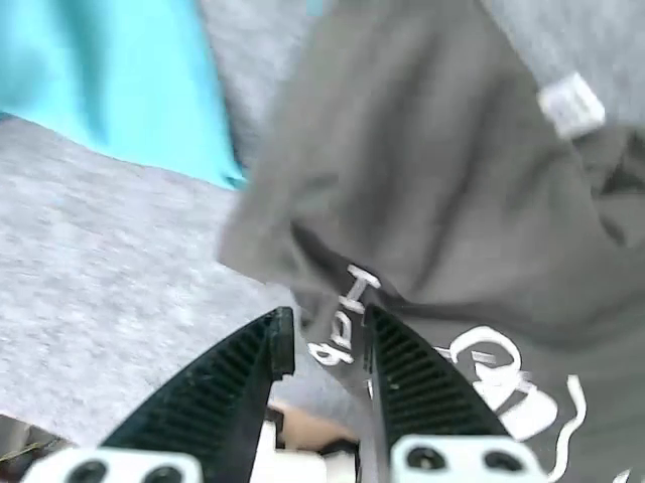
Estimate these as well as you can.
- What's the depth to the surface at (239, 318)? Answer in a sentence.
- The surface at (239, 318) sits 21.5 centimeters from the camera.
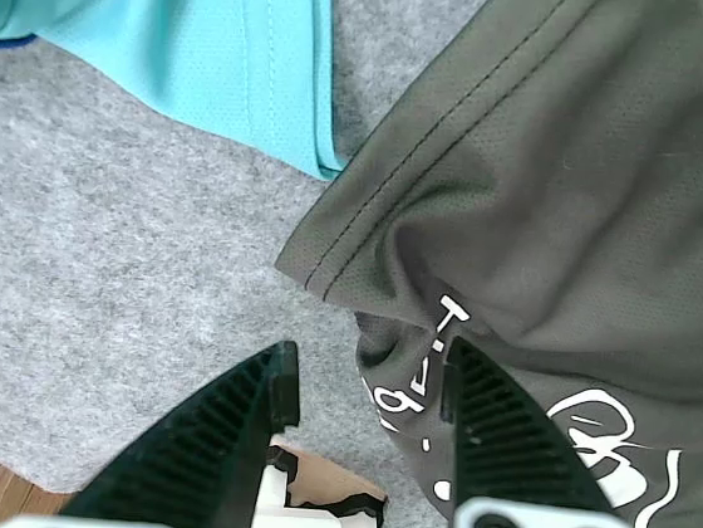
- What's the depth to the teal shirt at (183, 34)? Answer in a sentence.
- The teal shirt at (183, 34) sits 13.4 centimeters from the camera.
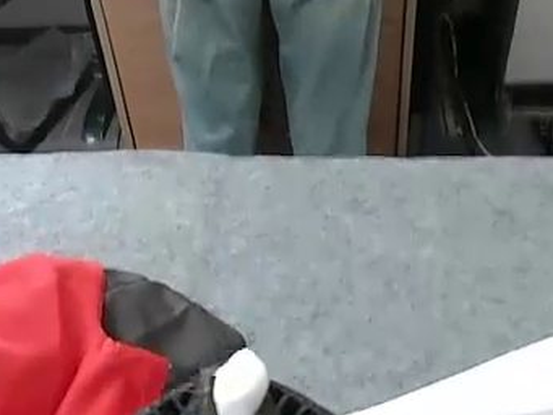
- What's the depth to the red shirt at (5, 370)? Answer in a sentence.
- The red shirt at (5, 370) sits 36.1 centimeters from the camera.
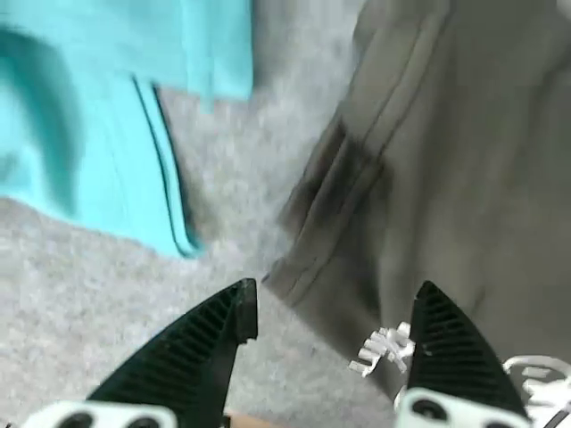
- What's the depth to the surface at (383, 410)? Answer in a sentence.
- The surface at (383, 410) sits 25.4 centimeters from the camera.
